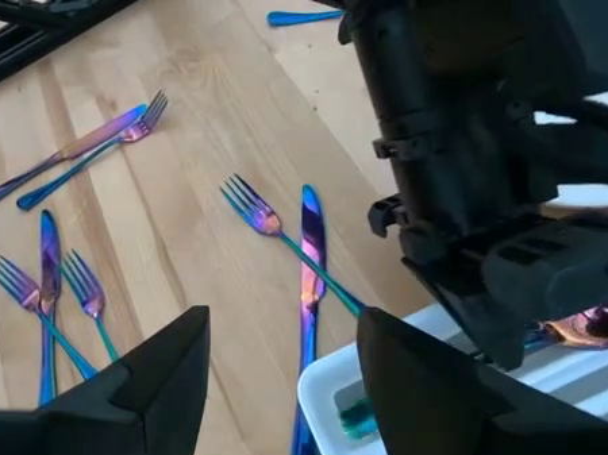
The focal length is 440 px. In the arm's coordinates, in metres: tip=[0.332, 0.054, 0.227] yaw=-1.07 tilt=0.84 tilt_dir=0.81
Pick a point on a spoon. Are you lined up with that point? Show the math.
Spoon: at (593, 324)
Where the gripper would land if lowered vertically: (369, 403)
Gap right in the image: about 0.142 m
Gap up in the image: about 0.039 m
Image right, in the arm's axes = (cos(yaw), sin(yaw)) = (cos(-1.07), sin(-1.07)) = (0.480, -0.877)
Image up, in the arm's axes = (-sin(yaw), cos(yaw)) = (0.877, 0.480)
Move = gap right * image right + gap up * image up = 0.142 * (0.480, -0.877) + 0.039 * (0.877, 0.480) = (0.102, -0.106) m
Goal = tip + move = (0.332, 0.054) + (0.102, -0.106) = (0.434, -0.052) m
Distance to move = sqrt(0.102^2 + (-0.106)^2) = 0.147 m
Lined up (within 0.02 m)? 0.147 >= 0.02, so no
